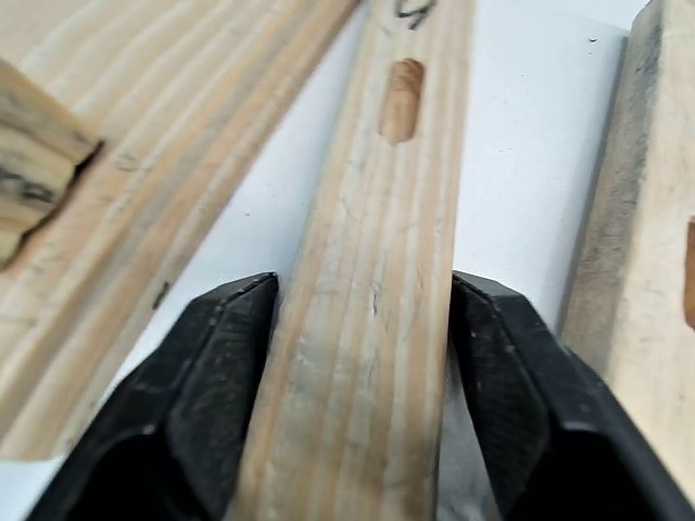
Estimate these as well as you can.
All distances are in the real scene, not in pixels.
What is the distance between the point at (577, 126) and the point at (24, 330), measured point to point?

Roughly 7.1 in

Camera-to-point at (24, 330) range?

Roughly 3.2 in

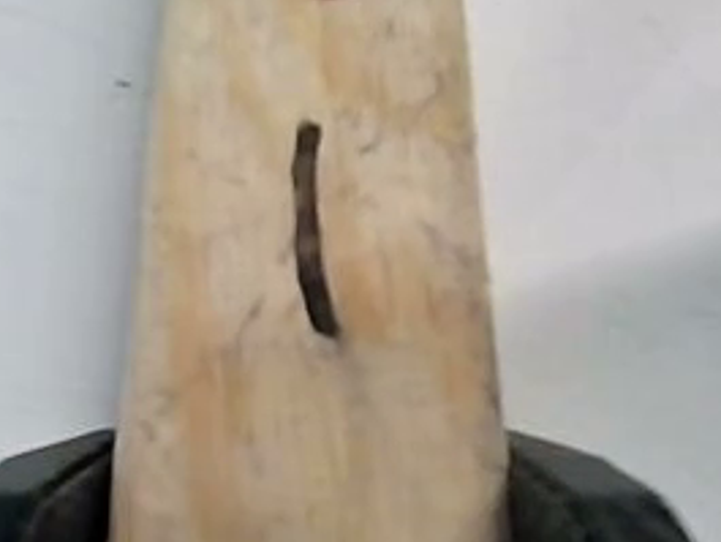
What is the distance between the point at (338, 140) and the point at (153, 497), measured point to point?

Roughly 1.9 in

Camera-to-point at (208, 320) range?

Roughly 3.4 in

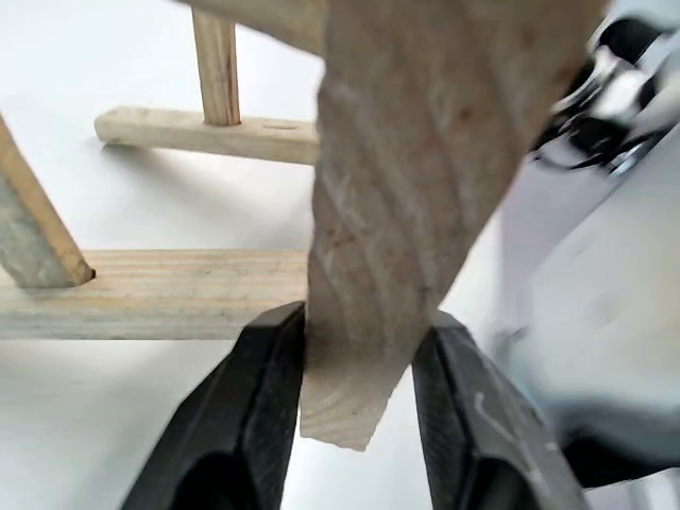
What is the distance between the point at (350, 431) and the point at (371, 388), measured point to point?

Roughly 1.1 in

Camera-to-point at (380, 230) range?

Roughly 2.4 in

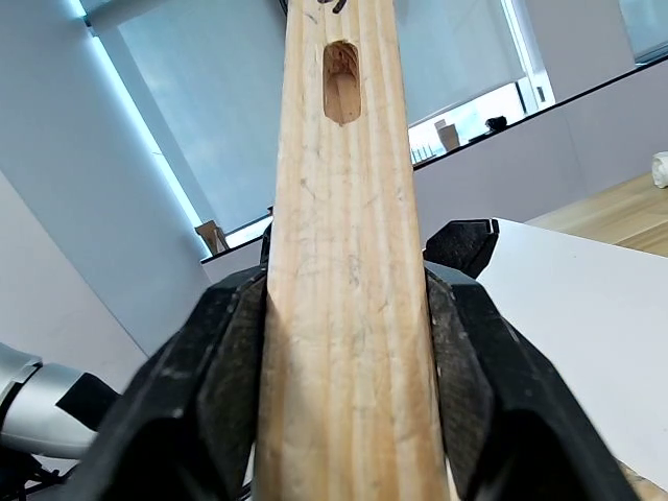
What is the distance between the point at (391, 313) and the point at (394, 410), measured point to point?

Roughly 0.8 in

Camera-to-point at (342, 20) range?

Roughly 4.1 in

